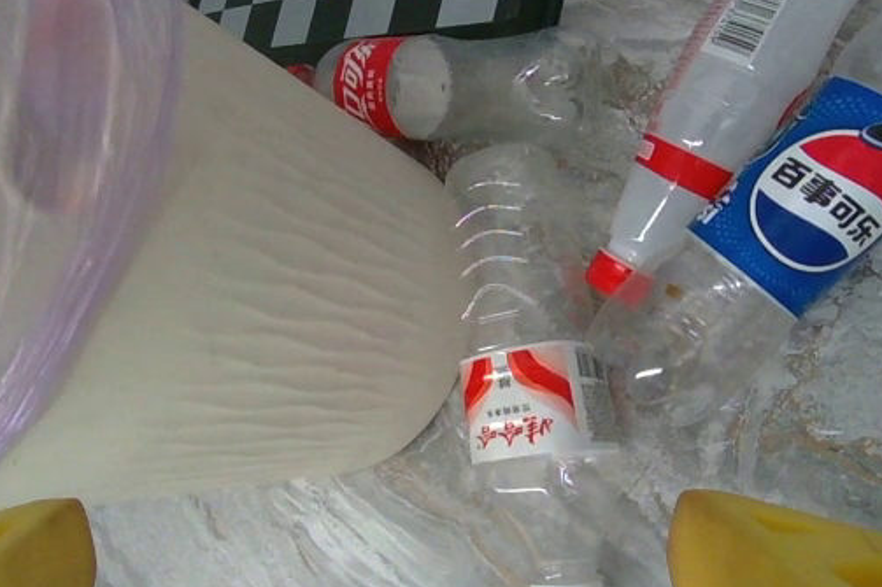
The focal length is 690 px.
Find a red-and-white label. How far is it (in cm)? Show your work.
Pixel: (537, 400)
Edges: (465, 411), (608, 393)
Apparent size = sqrt((608 - 465)^2 + (411 - 393)^2) = 144 px
Real size: about 6.5 cm
Distance from the camera = focal length * real size / apparent size = 690 * 6.5 / 144 = 31.1 cm
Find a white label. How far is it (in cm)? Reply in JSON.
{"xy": [744, 25], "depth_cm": 27.9}
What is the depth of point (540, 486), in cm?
29.3
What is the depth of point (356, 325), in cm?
32.2
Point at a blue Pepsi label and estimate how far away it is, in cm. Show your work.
Pixel: (846, 169)
Edges: (772, 142), (874, 240)
Apparent size = sqrt((874 - 772)^2 + (240 - 142)^2) = 141 px
Real size: about 5.1 cm
Distance from the camera = focal length * real size / apparent size = 690 * 5.1 / 141 = 25.0 cm
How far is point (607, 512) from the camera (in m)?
0.327
